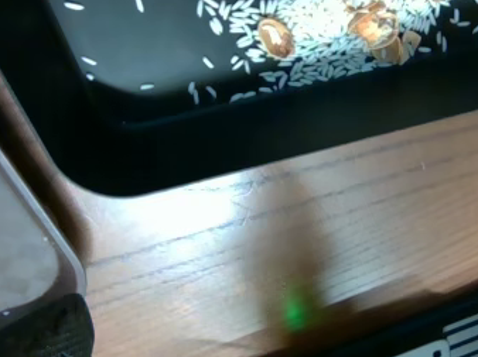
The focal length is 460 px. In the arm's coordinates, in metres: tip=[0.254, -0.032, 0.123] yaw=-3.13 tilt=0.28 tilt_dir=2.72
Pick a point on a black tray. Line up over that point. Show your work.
Black tray: pixel (135, 140)
Spot straight below the gripper: (234, 91)
Offset right in the image: about -0.045 m
Offset up in the image: about -0.017 m
Image right, in the arm's axes = (cos(yaw), sin(yaw)) = (cos(-3.13), sin(-3.13)) = (-1.000, -0.012)
Image up, in the arm's axes = (-sin(yaw), cos(yaw)) = (0.012, -1.000)
Move = offset right * image right + offset up * image up = -0.045 * (-1.000, -0.012) + (-0.017) * (0.012, -1.000) = (0.045, 0.018) m
New position = tip + move = (0.254, -0.032) + (0.045, 0.018) = (0.299, -0.014) m
Distance to move = sqrt(0.045^2 + 0.018^2) = 0.048 m
Lined up before moving (within 0.02 m)? 0.048 >= 0.02, so no
